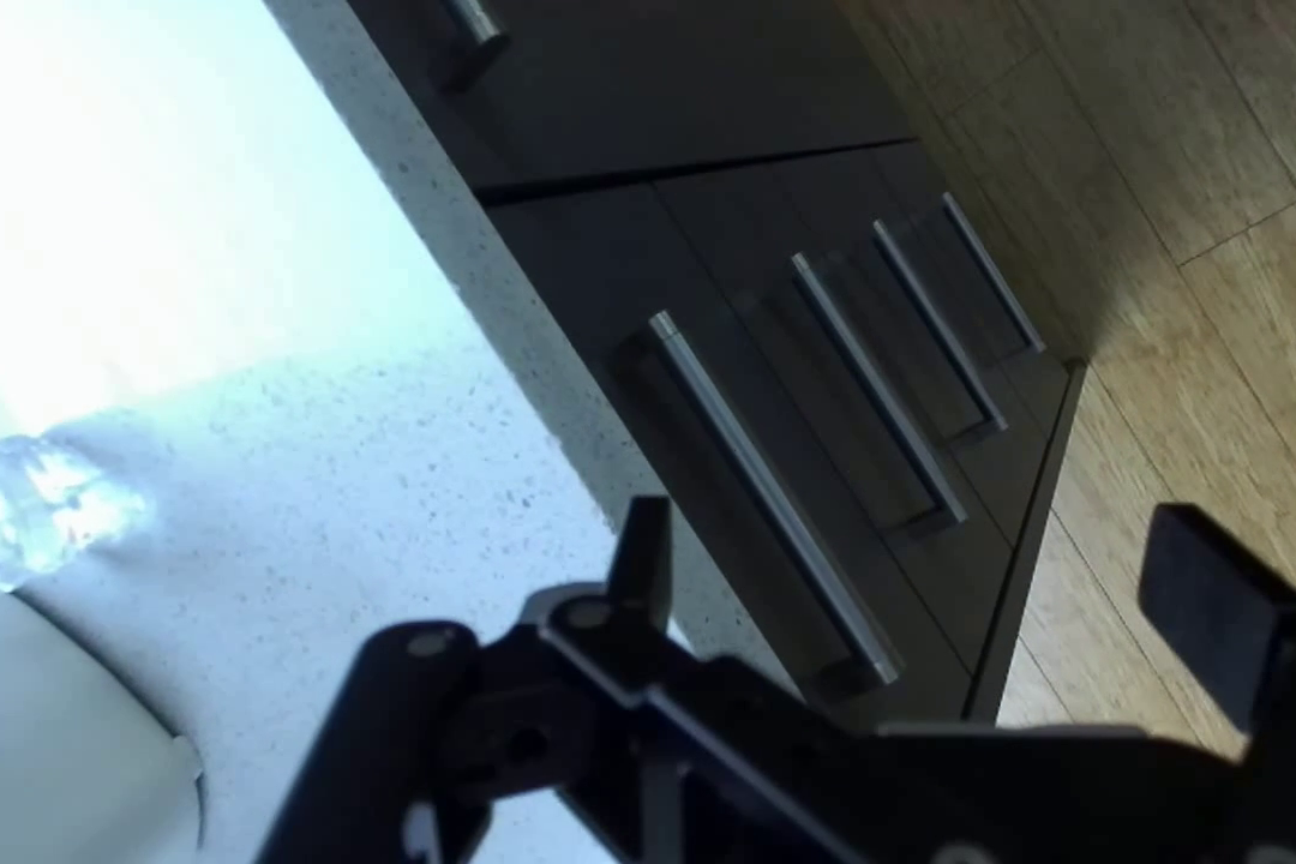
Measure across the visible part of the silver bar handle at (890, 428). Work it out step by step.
Physical size ≈ 16.9 cm
Edges: (797, 254), (944, 527)
Size in the image = √((944 - 797)² + (527 - 254)²) = 310 px
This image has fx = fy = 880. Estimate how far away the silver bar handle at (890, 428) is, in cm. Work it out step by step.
Depth = focal length × physical size / size in the image = 880 × 16.9 / 310 = 48.0 cm
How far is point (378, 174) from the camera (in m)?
0.273
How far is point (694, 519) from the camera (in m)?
0.330
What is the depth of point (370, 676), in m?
0.101
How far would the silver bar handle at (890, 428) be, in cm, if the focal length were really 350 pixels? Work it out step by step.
Depth = focal length × physical size / size in the image = 350 × 16.9 / 310 = 19.1 cm
